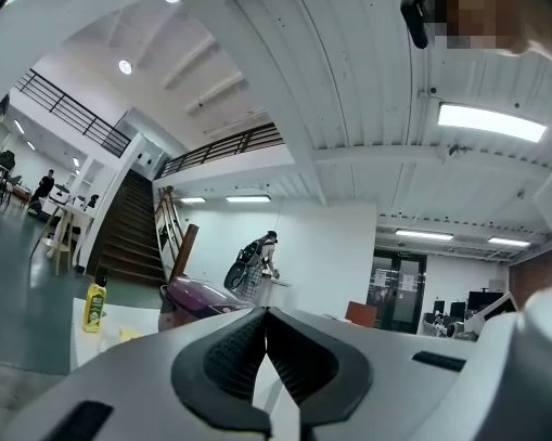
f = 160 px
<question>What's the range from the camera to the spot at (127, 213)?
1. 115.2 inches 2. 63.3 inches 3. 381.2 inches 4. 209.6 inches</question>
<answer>1.</answer>
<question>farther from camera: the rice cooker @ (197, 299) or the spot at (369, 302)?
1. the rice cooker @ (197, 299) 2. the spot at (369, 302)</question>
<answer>2.</answer>
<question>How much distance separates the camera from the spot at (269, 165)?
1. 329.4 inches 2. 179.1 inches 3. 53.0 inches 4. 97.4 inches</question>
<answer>4.</answer>
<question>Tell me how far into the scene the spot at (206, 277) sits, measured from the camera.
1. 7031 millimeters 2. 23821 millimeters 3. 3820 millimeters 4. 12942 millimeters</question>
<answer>3.</answer>
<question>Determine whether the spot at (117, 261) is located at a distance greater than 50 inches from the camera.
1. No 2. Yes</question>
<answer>2.</answer>
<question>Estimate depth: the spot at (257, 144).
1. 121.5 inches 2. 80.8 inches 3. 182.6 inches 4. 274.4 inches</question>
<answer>1.</answer>
